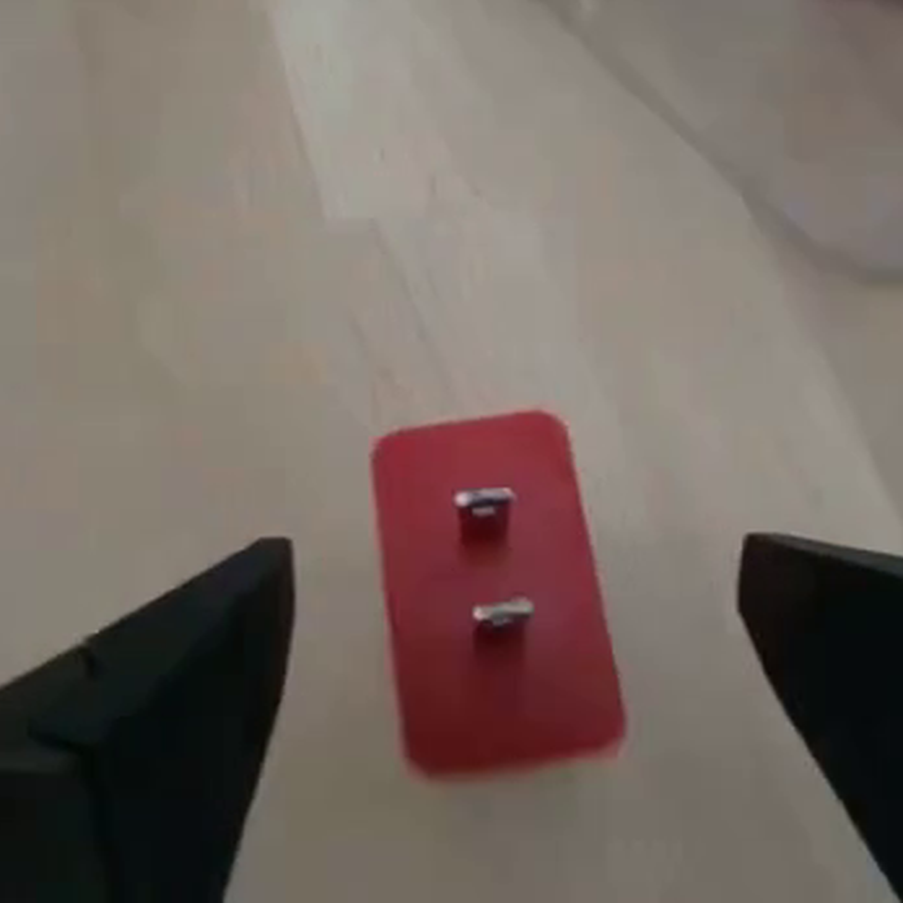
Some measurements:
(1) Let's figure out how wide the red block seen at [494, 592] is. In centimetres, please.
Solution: 2.6 centimetres
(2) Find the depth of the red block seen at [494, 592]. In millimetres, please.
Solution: 105 millimetres
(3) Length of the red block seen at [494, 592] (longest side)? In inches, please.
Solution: 1.7 inches
